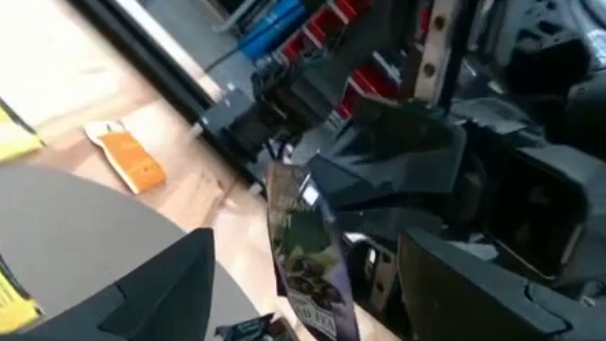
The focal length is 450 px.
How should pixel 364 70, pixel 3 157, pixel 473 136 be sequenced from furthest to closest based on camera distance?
pixel 364 70
pixel 3 157
pixel 473 136

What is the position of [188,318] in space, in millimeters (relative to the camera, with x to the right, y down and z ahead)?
(-21, 27, 80)

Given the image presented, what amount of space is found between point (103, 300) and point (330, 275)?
88 millimetres

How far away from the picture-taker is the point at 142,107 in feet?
1.645

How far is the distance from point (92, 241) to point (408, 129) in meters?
0.247

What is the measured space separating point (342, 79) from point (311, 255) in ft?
1.352

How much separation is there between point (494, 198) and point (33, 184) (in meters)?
0.302

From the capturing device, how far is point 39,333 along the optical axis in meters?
0.057

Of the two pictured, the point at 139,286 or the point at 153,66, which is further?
the point at 153,66

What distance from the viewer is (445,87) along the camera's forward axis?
20.8cm

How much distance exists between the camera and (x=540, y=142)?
0.699 feet

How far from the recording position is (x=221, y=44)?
3334 mm

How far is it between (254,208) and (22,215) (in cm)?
30.2

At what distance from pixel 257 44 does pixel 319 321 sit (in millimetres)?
3387

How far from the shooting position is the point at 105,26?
0.541 meters

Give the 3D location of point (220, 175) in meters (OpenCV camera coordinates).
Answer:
(-0.103, 0.006, 0.544)

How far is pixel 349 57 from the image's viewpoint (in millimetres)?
525

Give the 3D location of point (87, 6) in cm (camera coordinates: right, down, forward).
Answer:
(-26.9, -20.5, 53.3)

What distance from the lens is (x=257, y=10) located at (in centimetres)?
335.1

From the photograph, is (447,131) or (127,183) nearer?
(447,131)

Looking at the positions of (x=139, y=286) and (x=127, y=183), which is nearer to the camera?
(x=139, y=286)

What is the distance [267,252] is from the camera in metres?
0.515

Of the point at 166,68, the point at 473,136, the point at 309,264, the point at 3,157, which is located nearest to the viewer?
the point at 309,264
